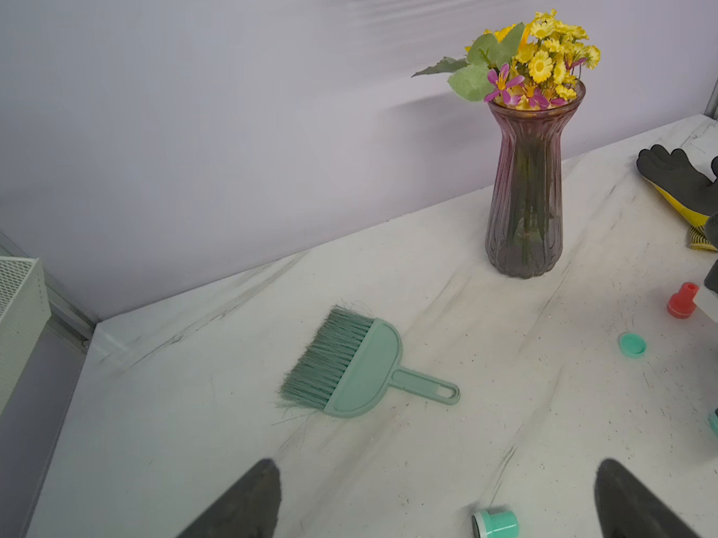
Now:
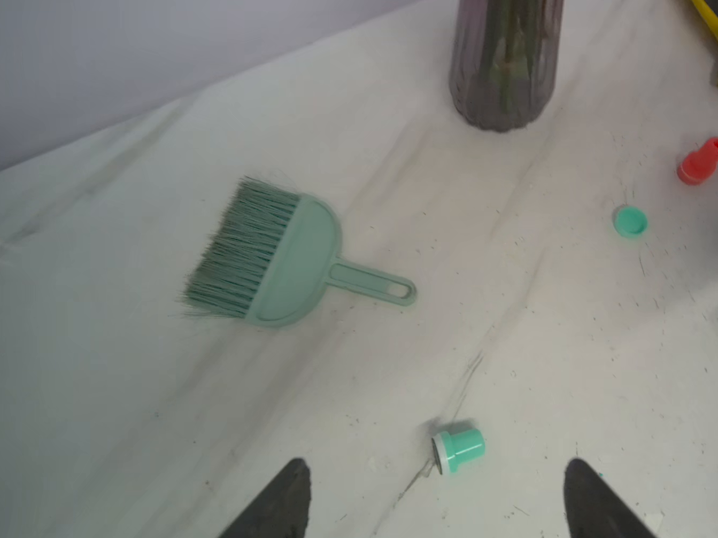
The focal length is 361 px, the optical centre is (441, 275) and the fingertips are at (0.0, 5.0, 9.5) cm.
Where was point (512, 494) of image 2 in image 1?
out of view
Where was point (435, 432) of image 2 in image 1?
[475, 511]
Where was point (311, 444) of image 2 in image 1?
[367, 519]
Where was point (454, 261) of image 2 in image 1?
[490, 371]
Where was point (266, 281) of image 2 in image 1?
[343, 381]
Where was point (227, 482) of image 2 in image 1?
out of view
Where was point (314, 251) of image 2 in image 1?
[381, 359]
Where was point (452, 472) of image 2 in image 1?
out of view
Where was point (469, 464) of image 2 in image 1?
out of view
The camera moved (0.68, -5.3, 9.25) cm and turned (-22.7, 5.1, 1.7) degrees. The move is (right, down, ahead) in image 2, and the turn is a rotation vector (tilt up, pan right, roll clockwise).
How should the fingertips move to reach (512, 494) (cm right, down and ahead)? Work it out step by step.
Same point in image 1: out of view, so can't triangulate
Estimated depth ≈ 25.8 cm
Right of the camera ≈ 5.1 cm
Down from the camera ≈ 14.7 cm
From the fingertips = (right, down, depth) - fingertips = (5.1, 14.7, 25.8) - (0.0, 5.0, 9.5) = (5.1, 9.7, 16.3) cm
Between the fingers? no
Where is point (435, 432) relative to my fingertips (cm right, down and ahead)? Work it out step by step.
Same point in image 1: (475, 511)
Lens distortion: small
Corrected for the turn = (475, 511) rotated by (22.7, -5.1, -1.7) degrees = (444, 341)
Shift in y = 341 - 432 = -91 px
Pixels from centre = 341 - 275 = 66 px
Depth = (focal length · move down - pixels from centre · move ahead) / shift = (361 · (-5.3) - 66 · 9.25) / (-91) = (-1913.3 - 610.5) / (-91) = -2523.8 / (-91) = 27.7 cm
Right of the camera ≈ -0.5 cm
Down from the camera ≈ 11.3 cm
From the fingertips = (right, down, depth) - fingertips = (-0.5, 11.3, 27.7) - (0.0, 5.0, 9.5) = (-0.5, 6.3, 18.2) cm
Between the fingers? no
